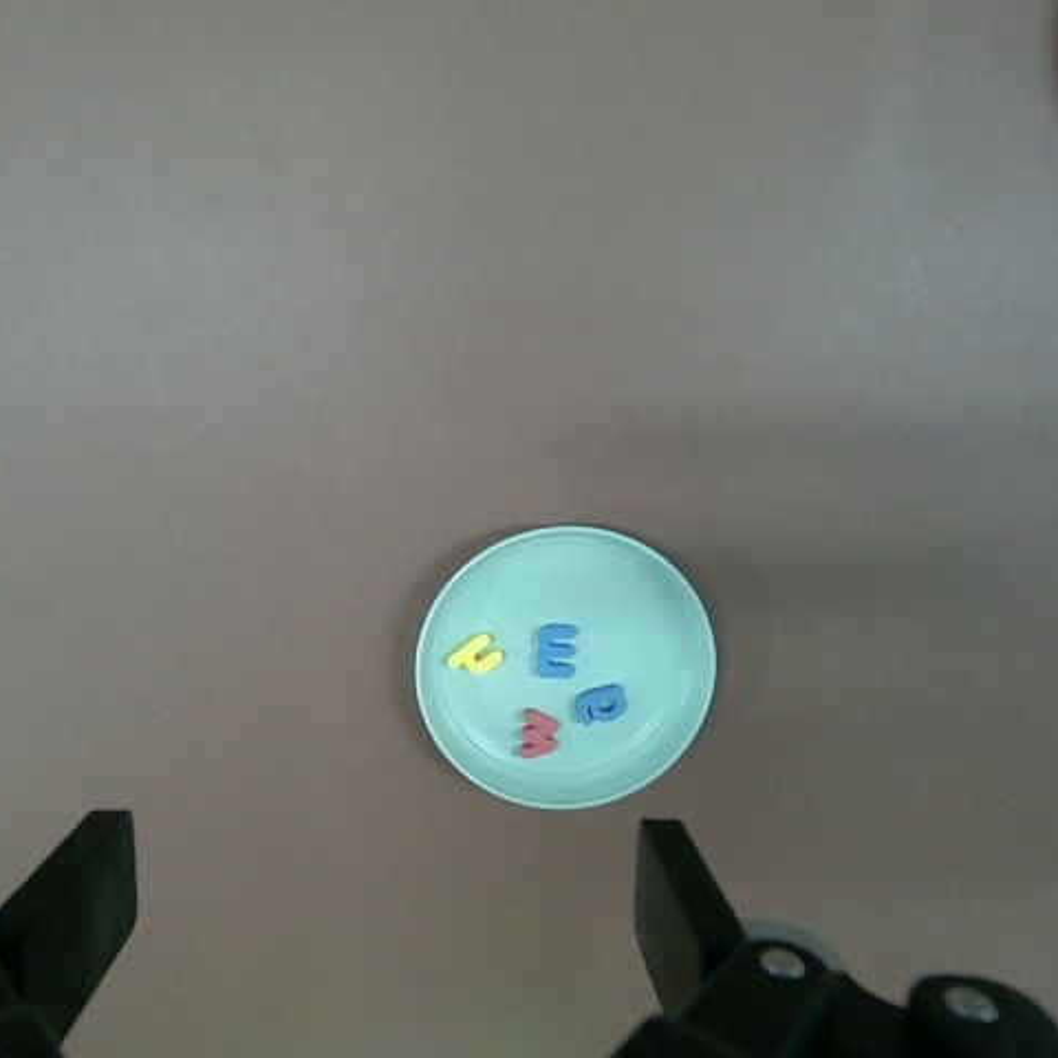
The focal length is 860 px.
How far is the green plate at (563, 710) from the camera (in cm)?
57.3
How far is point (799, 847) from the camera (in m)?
0.62
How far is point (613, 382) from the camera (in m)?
0.56
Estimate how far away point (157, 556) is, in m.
0.58
